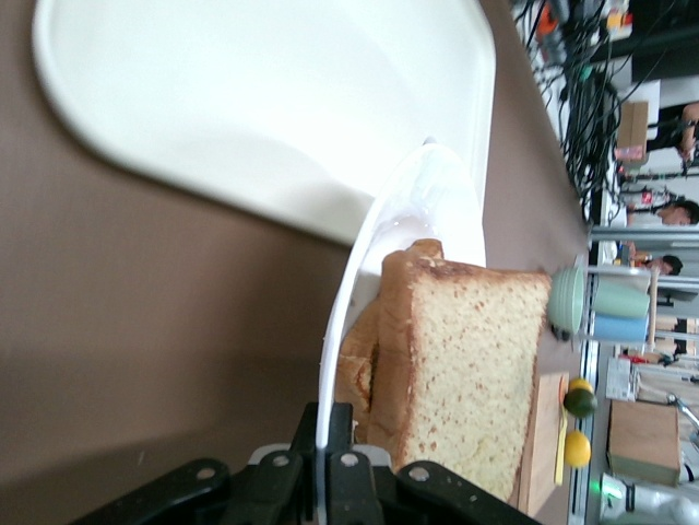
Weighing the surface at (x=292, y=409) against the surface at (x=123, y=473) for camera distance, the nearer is the surface at (x=123, y=473).
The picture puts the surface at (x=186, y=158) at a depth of 0.171 m.
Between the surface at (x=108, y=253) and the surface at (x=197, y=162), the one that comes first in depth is the surface at (x=108, y=253).
